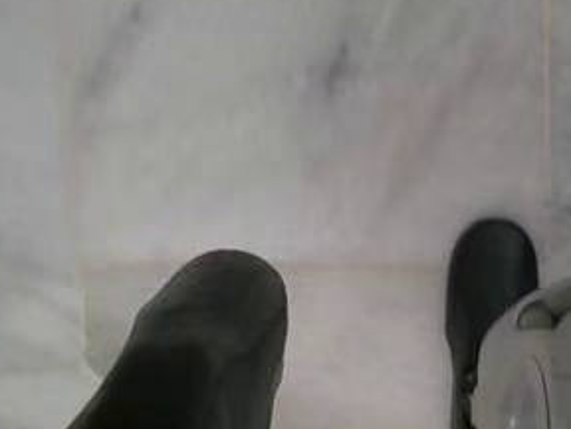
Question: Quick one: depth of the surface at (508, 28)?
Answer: Approx. 583 mm.

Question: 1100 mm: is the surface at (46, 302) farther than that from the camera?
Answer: No.

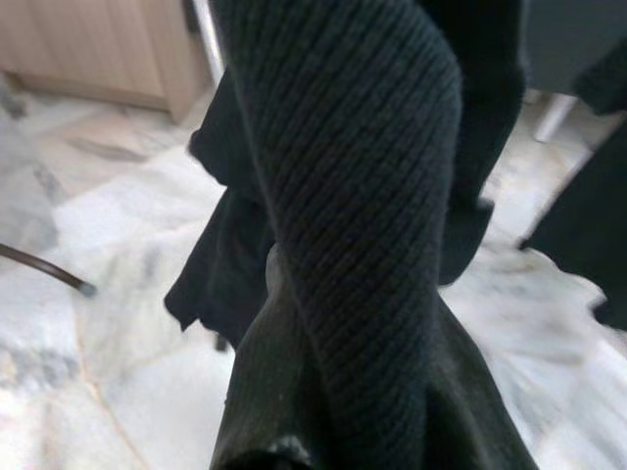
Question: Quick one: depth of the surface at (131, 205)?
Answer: Approx. 974 mm.

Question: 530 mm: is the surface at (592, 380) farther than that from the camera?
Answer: Yes.

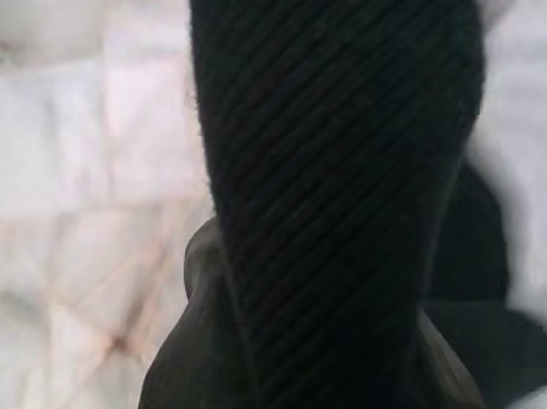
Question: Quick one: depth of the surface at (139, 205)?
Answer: Approx. 853 mm.

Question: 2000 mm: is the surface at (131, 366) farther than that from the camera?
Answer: No.

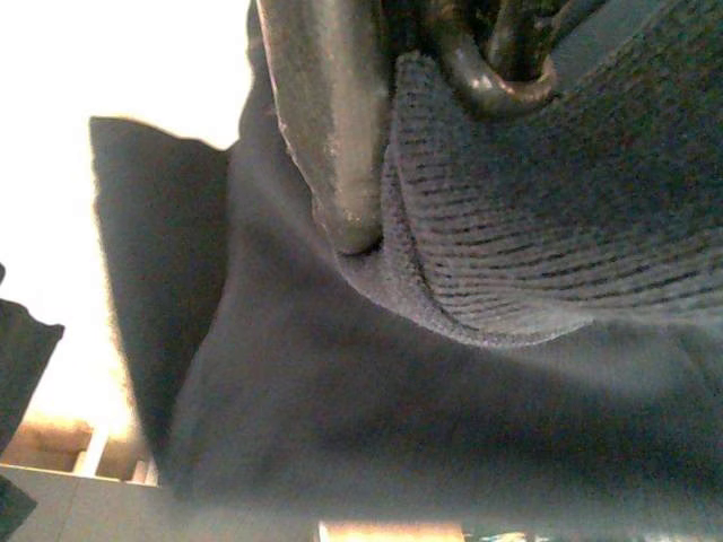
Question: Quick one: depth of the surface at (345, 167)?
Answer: Approx. 59 mm.

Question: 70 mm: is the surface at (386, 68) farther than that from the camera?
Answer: No.

